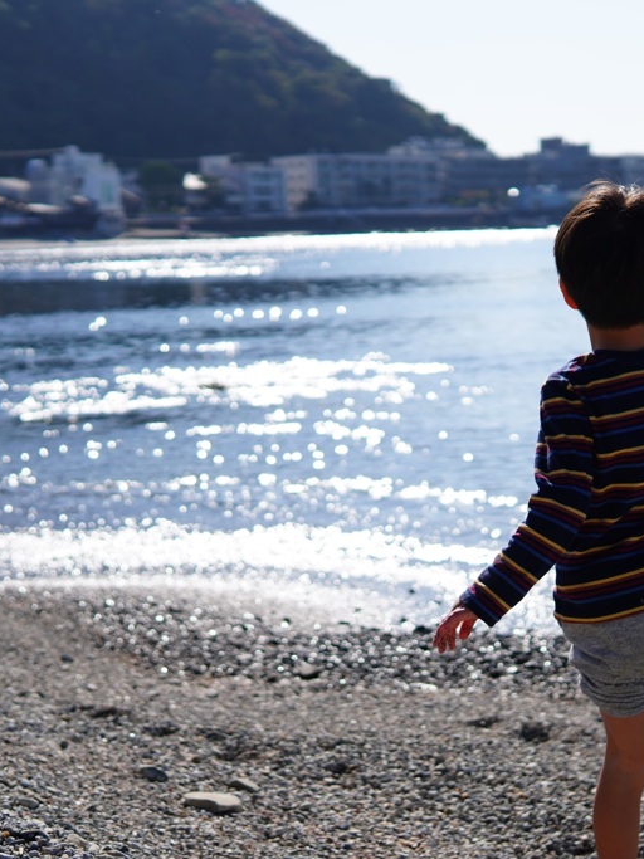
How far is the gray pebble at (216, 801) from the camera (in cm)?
417.2
